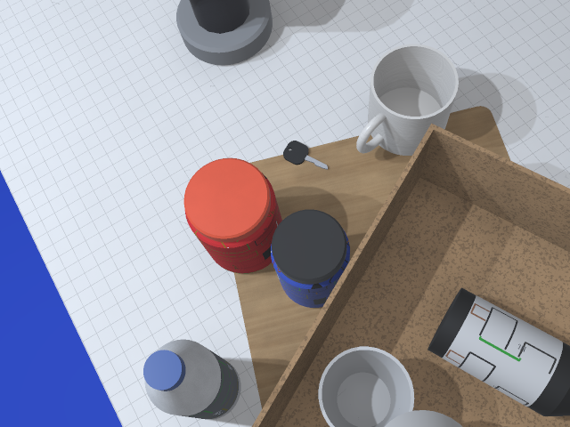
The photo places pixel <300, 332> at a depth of 65.9 cm.
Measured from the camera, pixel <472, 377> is 62.5 cm away.
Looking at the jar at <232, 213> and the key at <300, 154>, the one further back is the key.
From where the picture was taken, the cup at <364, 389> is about 62.7 cm away.
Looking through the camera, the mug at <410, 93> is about 73.8 cm away.
